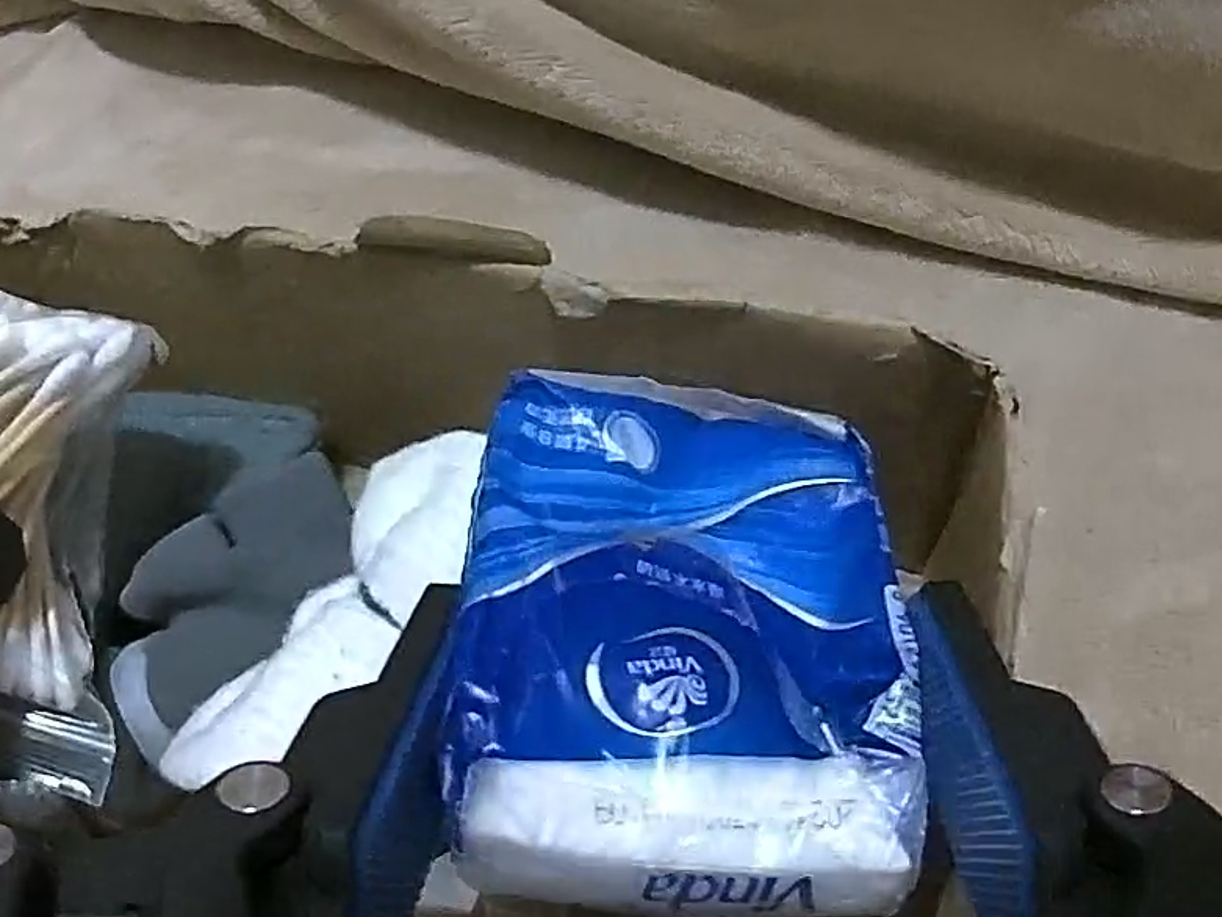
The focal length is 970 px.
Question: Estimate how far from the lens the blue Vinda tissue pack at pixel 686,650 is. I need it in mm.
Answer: 101 millimetres

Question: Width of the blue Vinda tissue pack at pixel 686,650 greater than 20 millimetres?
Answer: yep

